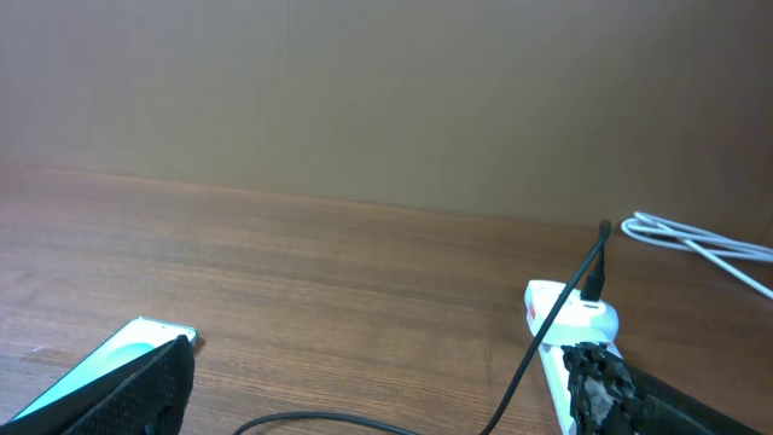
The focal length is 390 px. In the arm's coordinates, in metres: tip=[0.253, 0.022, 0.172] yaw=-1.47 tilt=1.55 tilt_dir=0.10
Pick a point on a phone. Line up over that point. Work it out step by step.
Phone: at (146, 332)
Spot straight below the gripper: below the image
Gap right in the image ~ -0.194 m
Gap up in the image ~ 0.191 m
Image right, in the arm's axes = (cos(yaw), sin(yaw)) = (cos(-1.47), sin(-1.47)) = (0.101, -0.995)
Image up, in the arm's axes = (-sin(yaw), cos(yaw)) = (0.995, 0.101)
Move = gap right * image right + gap up * image up = -0.194 * (0.101, -0.995) + 0.191 * (0.995, 0.101) = (0.170, 0.212) m
Goal = tip + move = (0.253, 0.022) + (0.170, 0.212) = (0.423, 0.234) m
Length of the move = sqrt(0.170**2 + 0.212**2) = 0.272 m
Lined up before moving (within 0.02 m)? 0.272 >= 0.02, so no
